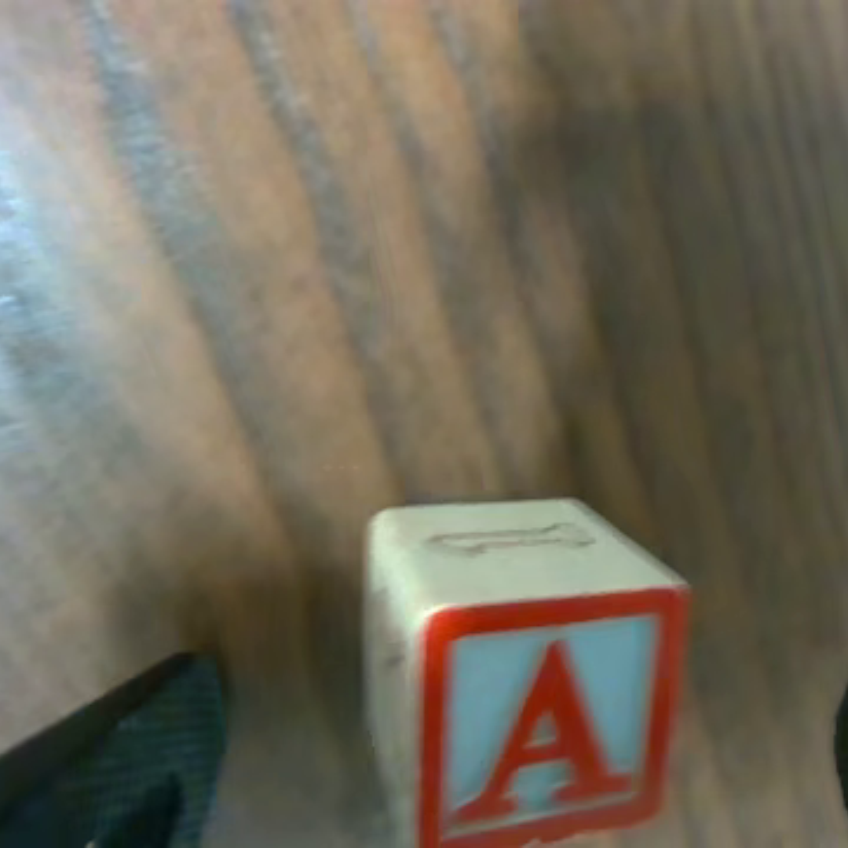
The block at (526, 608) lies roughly 0.025 meters from the fingertips.
